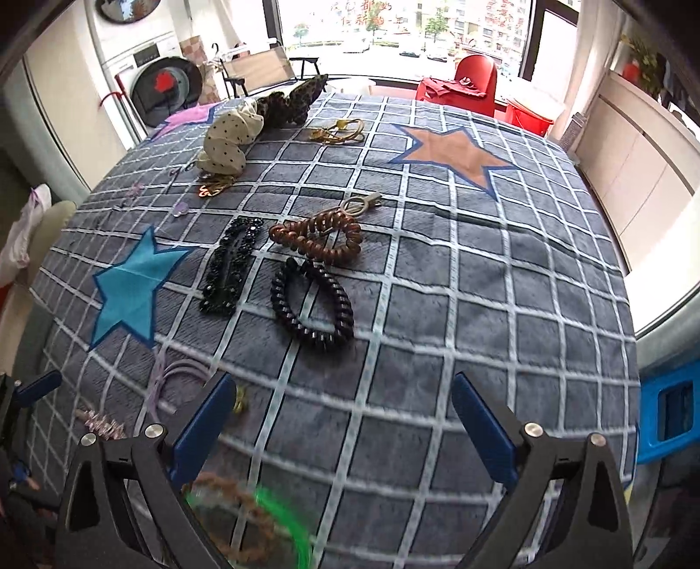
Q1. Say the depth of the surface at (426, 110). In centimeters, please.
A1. That's 30.2 cm.

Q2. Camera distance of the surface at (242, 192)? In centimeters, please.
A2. Somewhere near 21.8 cm.

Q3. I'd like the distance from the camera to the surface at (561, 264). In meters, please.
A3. Roughly 0.166 m from the viewpoint.

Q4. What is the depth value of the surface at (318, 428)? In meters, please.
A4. 0.125 m.

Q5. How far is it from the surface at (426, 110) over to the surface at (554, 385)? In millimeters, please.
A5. approx 371 mm

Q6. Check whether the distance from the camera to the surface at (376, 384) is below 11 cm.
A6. Nope

